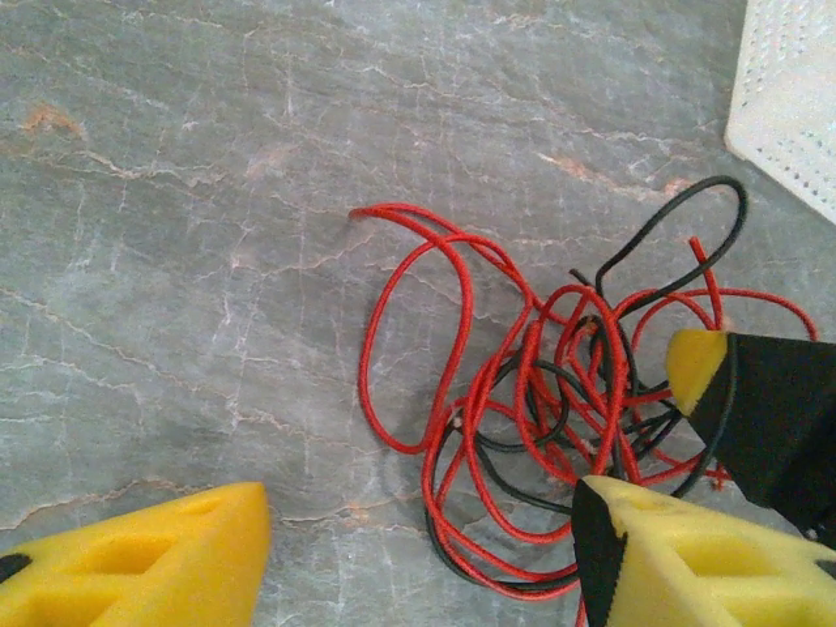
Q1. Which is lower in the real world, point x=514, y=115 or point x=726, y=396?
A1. Point x=514, y=115 is lower.

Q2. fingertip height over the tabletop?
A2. The tips are 10.7 cm up.

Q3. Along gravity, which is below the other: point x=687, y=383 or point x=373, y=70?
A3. It's point x=373, y=70.

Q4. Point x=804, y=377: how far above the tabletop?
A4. It's 10.0 cm up.

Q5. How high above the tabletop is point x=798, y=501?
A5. Its height is 8.8 cm.

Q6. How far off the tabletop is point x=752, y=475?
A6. It's 8.0 cm up.

